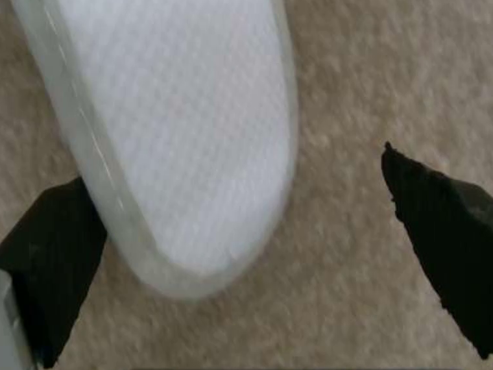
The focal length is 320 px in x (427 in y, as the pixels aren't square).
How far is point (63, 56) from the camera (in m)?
0.08
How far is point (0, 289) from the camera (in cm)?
6.5
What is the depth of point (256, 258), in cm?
13.7
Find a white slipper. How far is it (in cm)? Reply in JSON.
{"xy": [157, 28], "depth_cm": 9.7}
